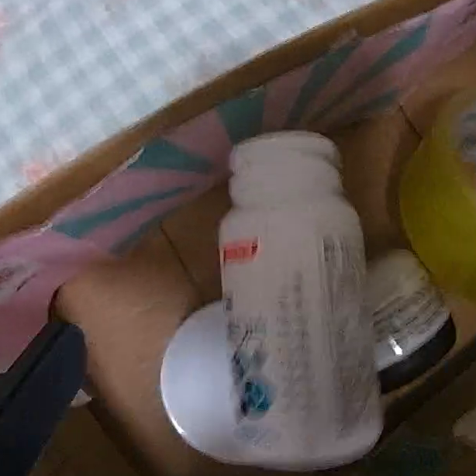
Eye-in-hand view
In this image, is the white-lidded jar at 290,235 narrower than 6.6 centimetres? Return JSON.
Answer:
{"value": true}
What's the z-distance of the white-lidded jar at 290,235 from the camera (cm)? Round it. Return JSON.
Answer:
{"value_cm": 15}
